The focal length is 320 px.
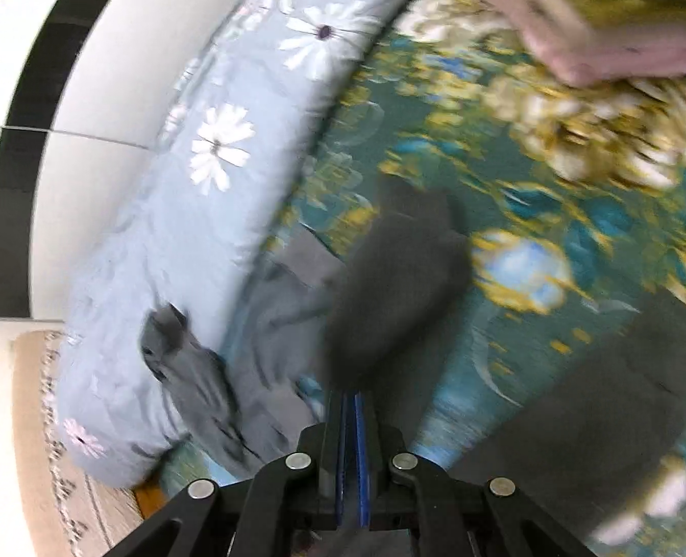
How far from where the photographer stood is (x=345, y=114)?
400 mm

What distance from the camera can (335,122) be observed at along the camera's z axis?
16.22 inches

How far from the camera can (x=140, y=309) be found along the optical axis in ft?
2.200

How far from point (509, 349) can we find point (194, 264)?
0.545m

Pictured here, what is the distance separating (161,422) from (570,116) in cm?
95.1

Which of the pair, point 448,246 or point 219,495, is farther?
point 448,246

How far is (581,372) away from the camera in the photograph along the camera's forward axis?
0.637 ft

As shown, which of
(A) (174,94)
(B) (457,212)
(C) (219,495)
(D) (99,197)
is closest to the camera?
(C) (219,495)

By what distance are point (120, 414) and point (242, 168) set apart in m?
0.705

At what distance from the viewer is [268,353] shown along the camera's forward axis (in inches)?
17.56

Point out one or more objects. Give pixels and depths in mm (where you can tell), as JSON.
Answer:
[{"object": "light blue daisy-print quilt", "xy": [197, 202], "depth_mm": 570}, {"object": "dark grey garment", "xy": [397, 284]}]

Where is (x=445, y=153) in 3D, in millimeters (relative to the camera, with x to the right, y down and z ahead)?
(106, -133, 300)

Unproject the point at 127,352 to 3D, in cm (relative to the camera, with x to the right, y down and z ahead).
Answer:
(-54.5, 16.9, 64.4)

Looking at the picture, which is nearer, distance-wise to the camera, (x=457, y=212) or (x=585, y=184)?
(x=585, y=184)

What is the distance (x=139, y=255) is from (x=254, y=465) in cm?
63.9

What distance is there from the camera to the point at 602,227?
194mm

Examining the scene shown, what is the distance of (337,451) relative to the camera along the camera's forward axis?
0.261 feet

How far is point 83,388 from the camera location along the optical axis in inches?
24.73
